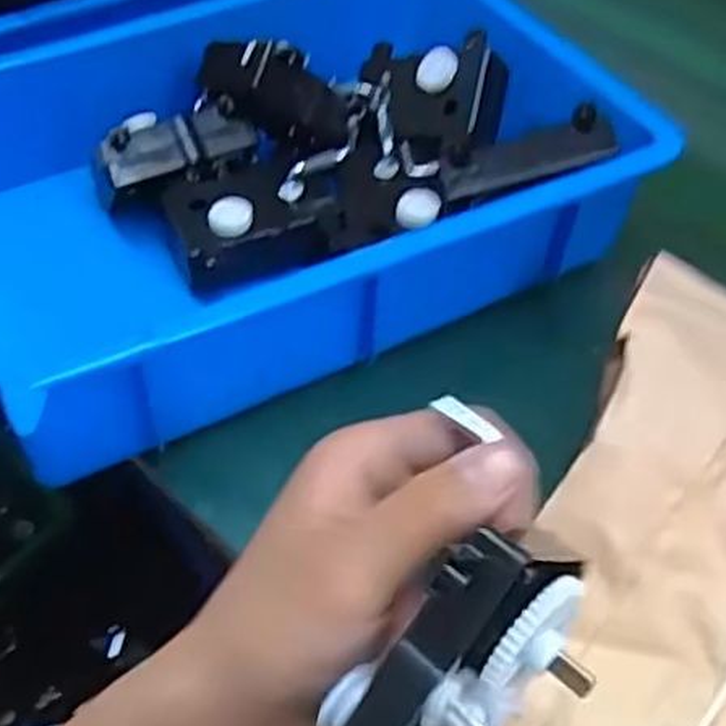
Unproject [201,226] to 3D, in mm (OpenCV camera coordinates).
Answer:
(-98, -83, 552)

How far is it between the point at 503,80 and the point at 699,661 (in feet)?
1.23

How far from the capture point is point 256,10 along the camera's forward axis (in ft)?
2.06

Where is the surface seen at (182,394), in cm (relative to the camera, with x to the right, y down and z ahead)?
(-9.2, 1.6, 46.1)

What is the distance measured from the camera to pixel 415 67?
23.96 inches

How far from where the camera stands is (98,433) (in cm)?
44.7

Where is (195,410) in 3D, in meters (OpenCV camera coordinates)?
(-0.088, 0.025, 0.475)

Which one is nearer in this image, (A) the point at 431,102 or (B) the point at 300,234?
(B) the point at 300,234

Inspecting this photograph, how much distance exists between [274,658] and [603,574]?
0.20 meters

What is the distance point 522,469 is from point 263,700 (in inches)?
4.02

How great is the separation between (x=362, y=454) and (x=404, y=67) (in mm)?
392

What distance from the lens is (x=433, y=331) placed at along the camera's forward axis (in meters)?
0.55

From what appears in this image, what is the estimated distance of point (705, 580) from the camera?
41.5 cm

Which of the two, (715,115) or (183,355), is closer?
(183,355)

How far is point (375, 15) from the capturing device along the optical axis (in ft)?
2.10

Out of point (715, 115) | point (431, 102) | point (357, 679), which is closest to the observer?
point (357, 679)

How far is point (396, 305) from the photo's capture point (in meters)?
0.50

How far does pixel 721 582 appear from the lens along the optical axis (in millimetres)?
415

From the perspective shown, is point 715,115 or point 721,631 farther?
point 715,115

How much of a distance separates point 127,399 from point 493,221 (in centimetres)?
21.2

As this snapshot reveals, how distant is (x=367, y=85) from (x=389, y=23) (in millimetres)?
52

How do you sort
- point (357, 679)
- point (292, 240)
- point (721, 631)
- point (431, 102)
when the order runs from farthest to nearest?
point (431, 102)
point (292, 240)
point (721, 631)
point (357, 679)

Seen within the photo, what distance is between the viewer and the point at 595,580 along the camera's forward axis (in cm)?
41.5
